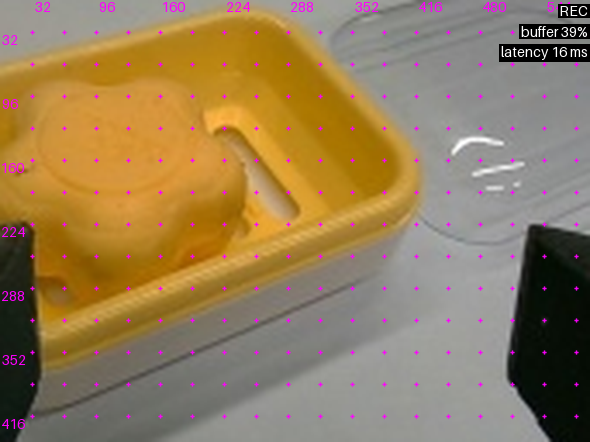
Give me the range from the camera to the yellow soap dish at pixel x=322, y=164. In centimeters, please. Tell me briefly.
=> Looks like 23.0 centimeters.
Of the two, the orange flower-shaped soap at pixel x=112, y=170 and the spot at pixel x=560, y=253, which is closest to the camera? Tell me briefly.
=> The spot at pixel x=560, y=253 is nearer.
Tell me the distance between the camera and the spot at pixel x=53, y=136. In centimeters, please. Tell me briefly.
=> Estimated at 17.5 centimeters.
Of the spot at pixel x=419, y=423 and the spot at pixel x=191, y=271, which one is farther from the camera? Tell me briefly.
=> The spot at pixel x=419, y=423, I'd say.
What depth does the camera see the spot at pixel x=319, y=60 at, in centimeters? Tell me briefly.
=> It's 22.8 centimeters away.
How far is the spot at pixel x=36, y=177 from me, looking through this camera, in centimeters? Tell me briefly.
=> About 16.6 centimeters.
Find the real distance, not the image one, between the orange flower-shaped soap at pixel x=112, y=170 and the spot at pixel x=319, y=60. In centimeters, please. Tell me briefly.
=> Close to 8.4 centimeters.
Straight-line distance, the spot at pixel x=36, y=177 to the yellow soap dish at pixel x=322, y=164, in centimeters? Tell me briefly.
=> The distance is about 9.3 centimeters.
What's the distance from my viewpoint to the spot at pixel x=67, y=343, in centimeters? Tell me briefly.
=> About 15.4 centimeters from the camera.
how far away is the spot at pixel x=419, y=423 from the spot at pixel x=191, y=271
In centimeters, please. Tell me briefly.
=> Somewhere around 7.4 centimeters.
